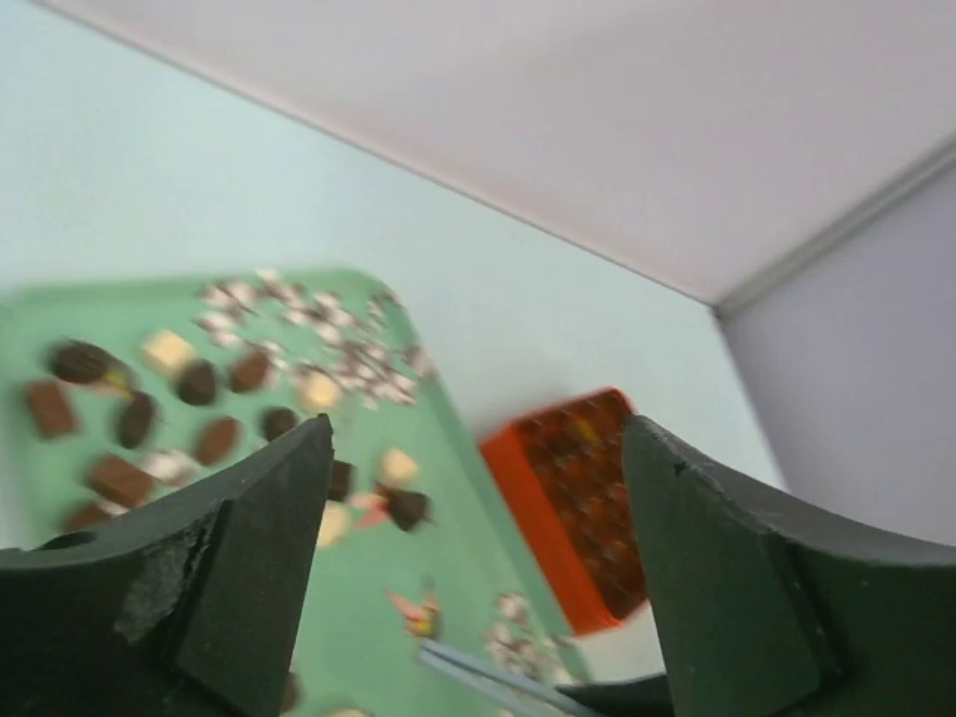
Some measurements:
Pushing the chocolate at (54, 418) from its left side in the image, would it travel toward the middle or the edge of the photo?

the middle

After spinning the image a half circle, would the chocolate at (54, 418) lie right or left of centre?

right

